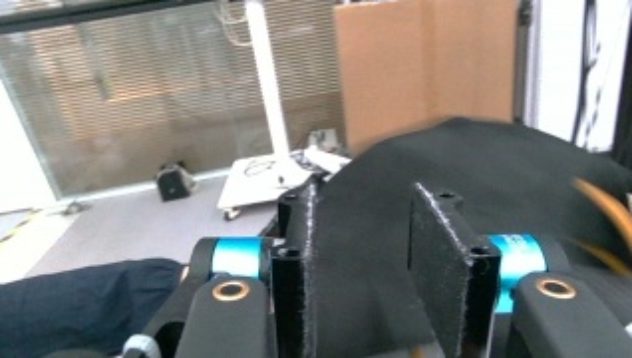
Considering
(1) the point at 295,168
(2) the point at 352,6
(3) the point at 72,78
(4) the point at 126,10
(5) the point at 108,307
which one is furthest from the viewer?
(3) the point at 72,78

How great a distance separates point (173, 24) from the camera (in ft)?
7.85

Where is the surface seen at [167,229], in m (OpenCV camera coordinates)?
(-0.773, 0.267, 2.257)

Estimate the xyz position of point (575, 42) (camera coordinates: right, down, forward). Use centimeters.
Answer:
(112.9, -59.2, 188.5)

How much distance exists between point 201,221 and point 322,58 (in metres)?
1.12

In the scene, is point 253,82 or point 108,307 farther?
point 253,82

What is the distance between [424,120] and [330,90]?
77.3cm

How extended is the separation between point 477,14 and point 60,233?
95.47 inches

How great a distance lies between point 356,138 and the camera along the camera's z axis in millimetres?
1939

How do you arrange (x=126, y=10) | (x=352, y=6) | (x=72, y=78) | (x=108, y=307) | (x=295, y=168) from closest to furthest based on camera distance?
(x=108, y=307)
(x=126, y=10)
(x=352, y=6)
(x=295, y=168)
(x=72, y=78)

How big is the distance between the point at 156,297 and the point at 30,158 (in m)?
2.80

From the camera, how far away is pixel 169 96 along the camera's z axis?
2539 mm

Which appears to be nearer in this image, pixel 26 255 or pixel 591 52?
pixel 591 52

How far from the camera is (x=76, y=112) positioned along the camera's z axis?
2.57 m

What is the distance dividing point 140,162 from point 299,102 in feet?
3.47

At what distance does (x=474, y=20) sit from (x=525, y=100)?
473 mm

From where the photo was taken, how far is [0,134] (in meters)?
2.62

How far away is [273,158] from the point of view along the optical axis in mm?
2556

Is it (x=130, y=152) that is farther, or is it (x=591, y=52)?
(x=130, y=152)

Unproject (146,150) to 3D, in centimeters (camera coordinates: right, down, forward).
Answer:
(-103.8, -17.4, 266.3)

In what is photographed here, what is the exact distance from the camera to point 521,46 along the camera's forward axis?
1958 mm

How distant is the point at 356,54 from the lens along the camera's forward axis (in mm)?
1818

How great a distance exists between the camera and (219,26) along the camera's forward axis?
7.857 feet
